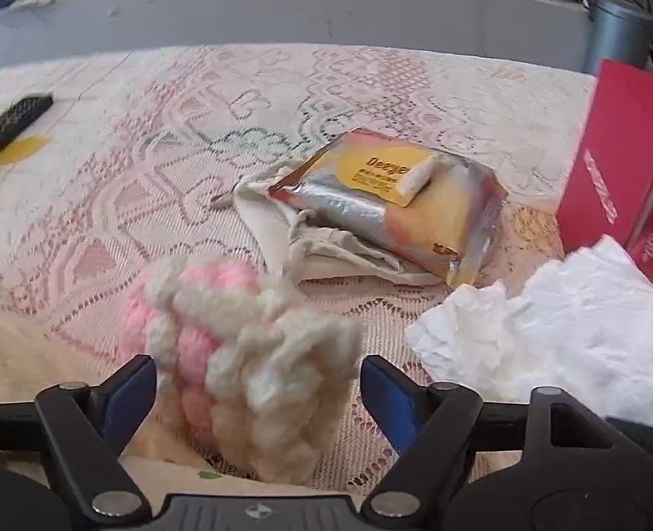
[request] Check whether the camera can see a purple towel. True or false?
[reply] False.
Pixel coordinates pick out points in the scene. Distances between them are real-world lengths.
[request] How far off is the spot at (320, 124) from the spot at (327, 229)? Answer in a sentence.
[reply] The distance separating the spot at (327, 229) and the spot at (320, 124) is roughly 16.6 cm.
[request] Give me the range from the camera to the beige cloth pouch. Answer in a sentence.
[reply] The camera depth at the beige cloth pouch is 24.1 cm.
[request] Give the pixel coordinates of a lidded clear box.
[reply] There isn't a lidded clear box in this view.
